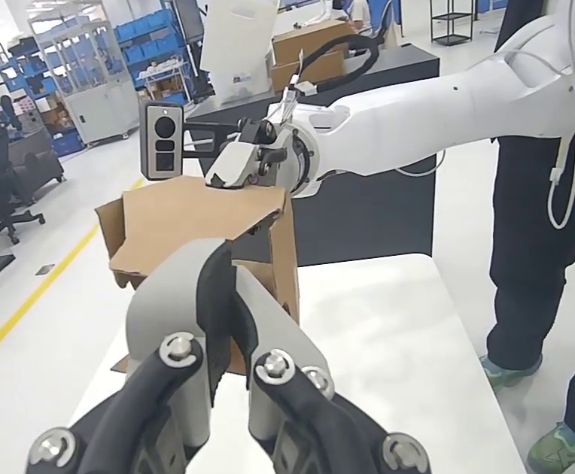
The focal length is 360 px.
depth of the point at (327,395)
8cm from the camera.

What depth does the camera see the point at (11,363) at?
Around 156cm.

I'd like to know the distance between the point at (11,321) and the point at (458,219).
259cm

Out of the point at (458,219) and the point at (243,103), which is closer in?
The point at (243,103) is the nearer one.

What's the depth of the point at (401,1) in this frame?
I'd estimate 656cm.

